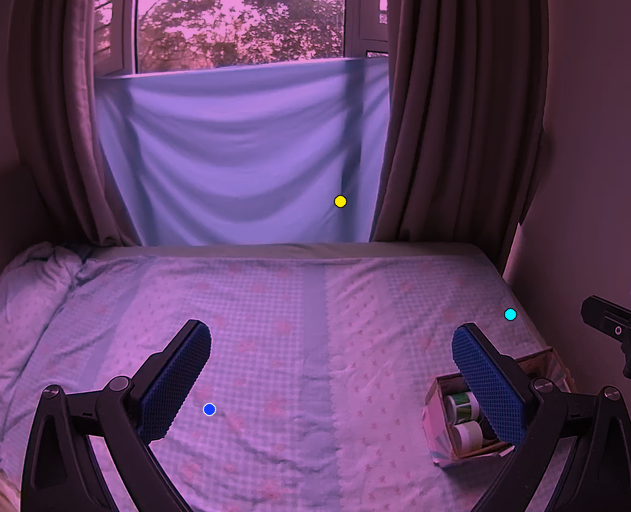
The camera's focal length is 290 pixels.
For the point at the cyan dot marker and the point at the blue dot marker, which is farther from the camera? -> The point at the cyan dot marker.
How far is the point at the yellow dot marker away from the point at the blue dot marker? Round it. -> 91 cm.
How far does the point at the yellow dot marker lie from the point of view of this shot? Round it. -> 116 cm.
